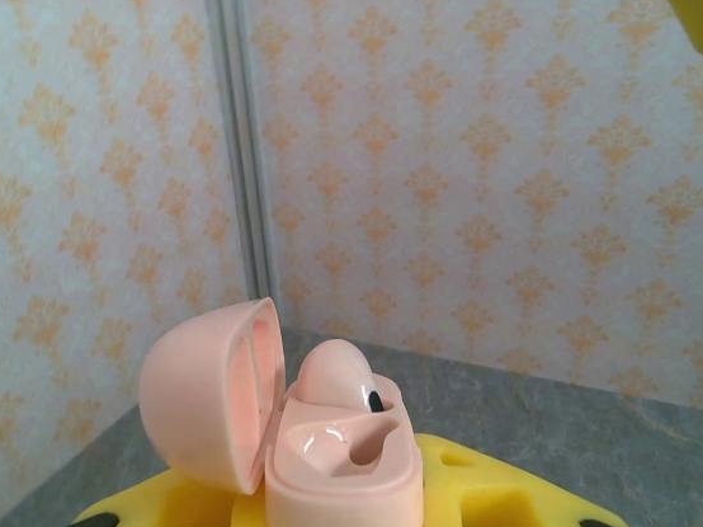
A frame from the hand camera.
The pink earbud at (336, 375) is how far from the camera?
0.079 meters
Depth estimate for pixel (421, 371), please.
0.649 meters
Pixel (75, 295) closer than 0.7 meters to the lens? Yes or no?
Yes
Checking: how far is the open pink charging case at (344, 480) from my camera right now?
0.056 meters
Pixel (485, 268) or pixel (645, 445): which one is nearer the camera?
Pixel (645, 445)
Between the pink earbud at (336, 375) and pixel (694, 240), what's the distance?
0.617 meters
